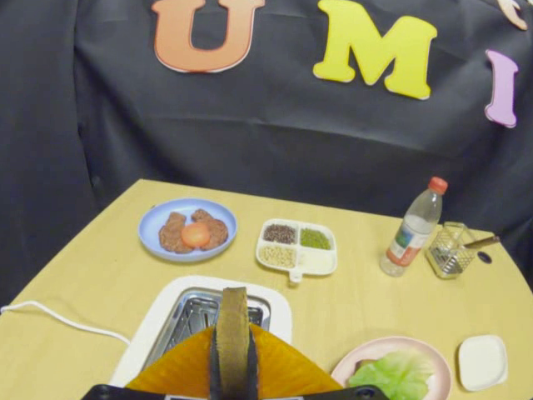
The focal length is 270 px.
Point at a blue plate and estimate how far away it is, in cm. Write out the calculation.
Pixel: (153, 219)
Endpoints: (138, 230), (236, 230)
Size in pixels = 236 - 138 = 98 px
Physical size: about 20.4 cm
Distance = focal length * physical size / size in pixels = 270 * 20.4 / 98 = 56.2 cm
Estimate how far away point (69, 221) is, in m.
0.759
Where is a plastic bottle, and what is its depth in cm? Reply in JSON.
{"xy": [423, 213], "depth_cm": 39.3}
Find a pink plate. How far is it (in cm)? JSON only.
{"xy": [379, 347], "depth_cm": 30.6}
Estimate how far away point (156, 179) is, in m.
0.851
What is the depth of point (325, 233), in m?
0.583
